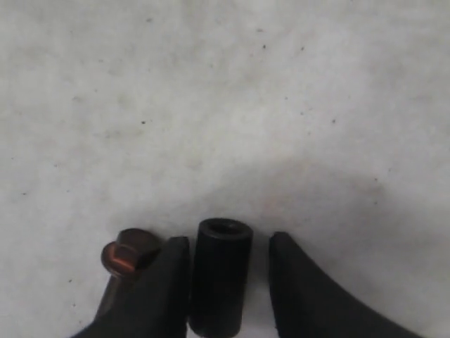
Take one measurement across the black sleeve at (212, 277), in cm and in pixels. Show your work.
Physical size ~ 1.7 cm
Edges: (191, 274), (246, 282)
Apparent size = sqrt((246 - 191)**2 + (282 - 274)**2) = 56 px
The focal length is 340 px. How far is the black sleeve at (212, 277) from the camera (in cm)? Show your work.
Depth = focal length * physical size / apparent size = 340 * 1.7 / 56 = 10.3 cm
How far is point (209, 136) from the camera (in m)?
0.114
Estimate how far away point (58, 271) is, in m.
0.126
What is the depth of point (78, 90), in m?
0.117
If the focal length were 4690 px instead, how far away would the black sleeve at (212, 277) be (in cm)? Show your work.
Depth = focal length * physical size / apparent size = 4690 * 1.7 / 56 = 142.4 cm
